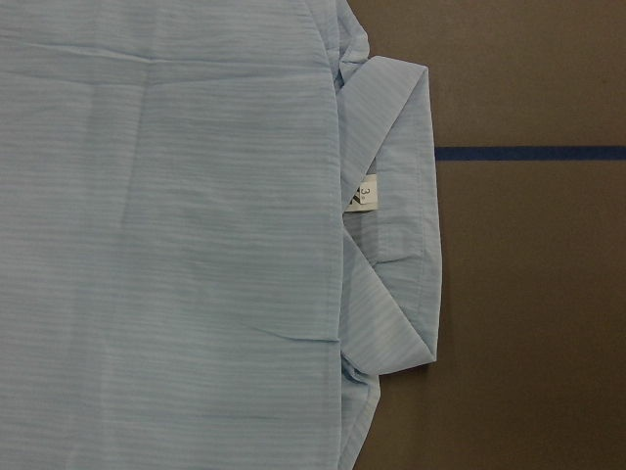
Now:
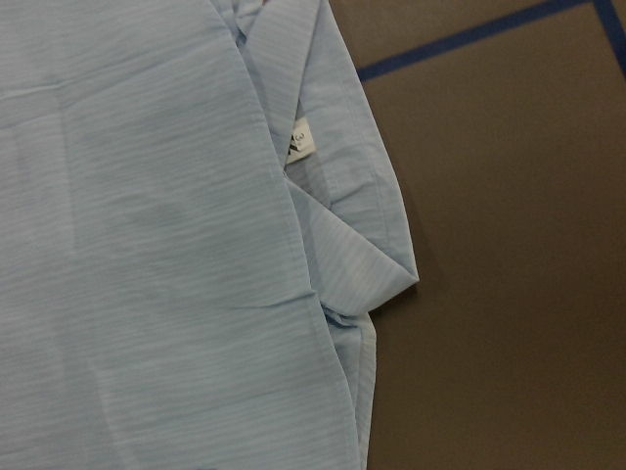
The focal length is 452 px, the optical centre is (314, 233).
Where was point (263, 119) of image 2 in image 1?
[337, 164]
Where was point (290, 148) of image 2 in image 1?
[353, 198]
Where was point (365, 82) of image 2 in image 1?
[438, 162]
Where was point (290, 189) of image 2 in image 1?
[344, 237]
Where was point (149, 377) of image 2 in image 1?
[154, 367]
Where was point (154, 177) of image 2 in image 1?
[217, 181]
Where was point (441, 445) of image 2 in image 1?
out of view
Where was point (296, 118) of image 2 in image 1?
[367, 173]
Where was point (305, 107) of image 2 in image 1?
[379, 166]
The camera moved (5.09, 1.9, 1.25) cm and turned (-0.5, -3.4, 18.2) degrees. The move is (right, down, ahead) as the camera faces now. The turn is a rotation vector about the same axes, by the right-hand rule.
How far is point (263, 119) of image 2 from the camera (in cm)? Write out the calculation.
In image 1: (337, 164)
Lens distortion: small
With the camera's turn undone = (337, 164) rotated by (0.5, 3.4, -18.2) degrees = (340, 152)
Parallax in x = 340 - 263 = 77 px
Pixels from centre = 340 - 314 = 26 px
Depth = (focal length * move right - pixels from centre * move ahead) / parallax = (452 * 5.09 - 26 * 1.25) / 77 = (2300.68 - 32.5) / 77 = 2268.18 / 77 = 29.5 cm
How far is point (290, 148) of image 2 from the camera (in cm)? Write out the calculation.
In image 1: (353, 198)
Lens distortion: small
With the camera's turn undone = (353, 198) rotated by (0.5, 3.4, -18.2) degrees = (366, 179)
Parallax in x = 366 - 290 = 76 px
Pixels from centre = 366 - 314 = 52 px
Depth = (focal length * move right - pixels from centre * move ahead) / parallax = (452 * 5.09 - 52 * 1.25) / 76 = (2300.68 - 65) / 76 = 2235.68 / 76 = 29.4 cm
